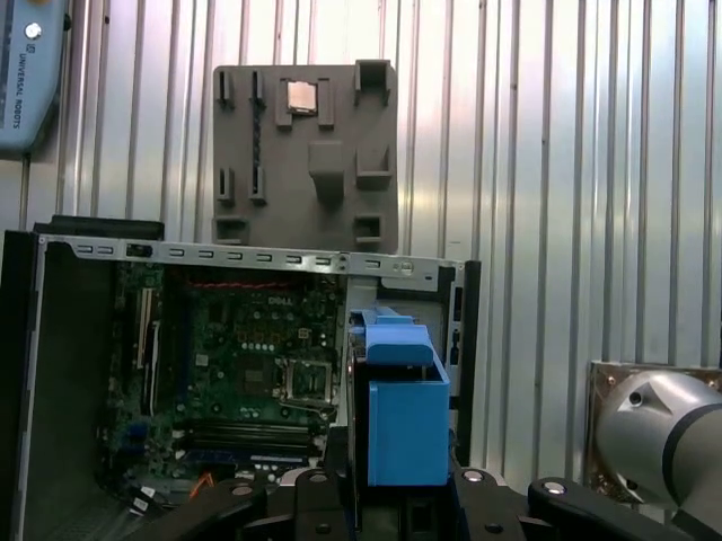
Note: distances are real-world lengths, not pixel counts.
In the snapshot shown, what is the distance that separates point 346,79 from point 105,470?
0.499m

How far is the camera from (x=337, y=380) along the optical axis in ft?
1.594

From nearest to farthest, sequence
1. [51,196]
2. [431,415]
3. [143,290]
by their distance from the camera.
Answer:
1. [431,415]
2. [143,290]
3. [51,196]

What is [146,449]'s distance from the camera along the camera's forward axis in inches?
18.69

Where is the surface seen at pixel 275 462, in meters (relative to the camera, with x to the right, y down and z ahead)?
(-0.087, 0.199, 0.473)

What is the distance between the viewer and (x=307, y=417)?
1.600 feet

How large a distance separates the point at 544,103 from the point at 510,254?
18.6 centimetres

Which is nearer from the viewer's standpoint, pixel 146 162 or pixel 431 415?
pixel 431 415

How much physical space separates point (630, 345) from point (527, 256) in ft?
0.527

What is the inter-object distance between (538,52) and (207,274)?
466 millimetres

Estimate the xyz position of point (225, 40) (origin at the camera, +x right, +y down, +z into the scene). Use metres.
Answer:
(-0.156, -0.276, 0.519)

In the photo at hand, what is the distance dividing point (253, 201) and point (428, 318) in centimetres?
25.2

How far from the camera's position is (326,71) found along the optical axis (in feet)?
1.677

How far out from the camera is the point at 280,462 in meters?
0.472

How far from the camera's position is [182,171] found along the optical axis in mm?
513

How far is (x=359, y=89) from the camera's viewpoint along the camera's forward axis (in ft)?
1.572

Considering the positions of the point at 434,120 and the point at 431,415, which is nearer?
the point at 431,415

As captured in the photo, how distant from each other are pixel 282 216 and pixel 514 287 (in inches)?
11.01

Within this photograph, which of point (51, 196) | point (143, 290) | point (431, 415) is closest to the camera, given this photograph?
point (431, 415)

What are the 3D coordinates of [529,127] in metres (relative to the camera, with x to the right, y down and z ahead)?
(0.203, -0.175, 0.527)

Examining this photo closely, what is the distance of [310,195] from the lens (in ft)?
1.667

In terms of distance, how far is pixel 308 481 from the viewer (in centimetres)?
11.0
